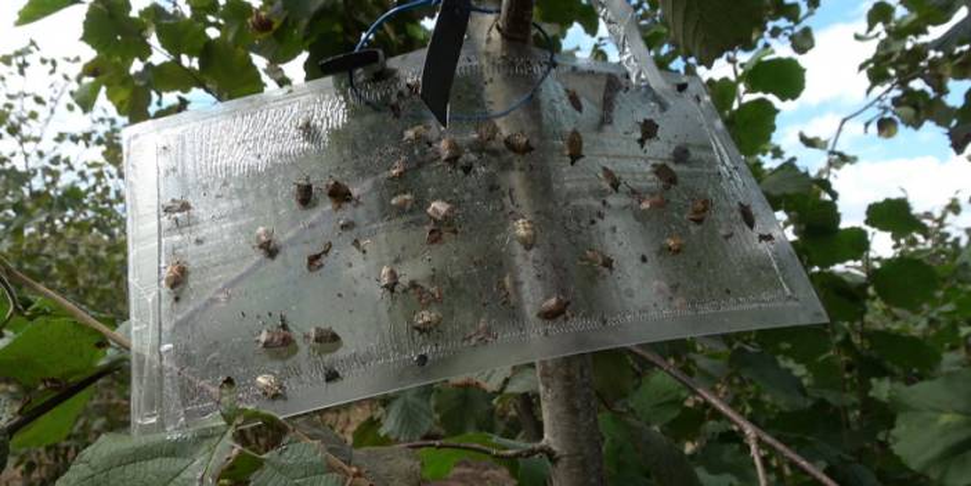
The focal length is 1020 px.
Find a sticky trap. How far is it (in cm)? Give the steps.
Location: (435, 236)
Edge pixels: (130, 263), (761, 202)
Apparent size = √((761 − 130)² + (263 − 202)²) = 634 px
Physical size ≈ 29.7 cm
Depth = focal length × physical size / apparent size = 1020 × 29.7 / 634 = 47.8 cm
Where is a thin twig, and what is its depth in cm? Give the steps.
Location: (487, 450)
Edge pixels: (400, 445), (555, 453)
Apparent size = √((555 − 400)² + (453 − 445)²) = 155 px
Physical size ≈ 7.2 cm
Depth = focal length × physical size / apparent size = 1020 × 7.2 / 155 = 47.4 cm
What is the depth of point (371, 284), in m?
0.46
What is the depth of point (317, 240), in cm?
47.1
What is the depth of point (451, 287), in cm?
45.6
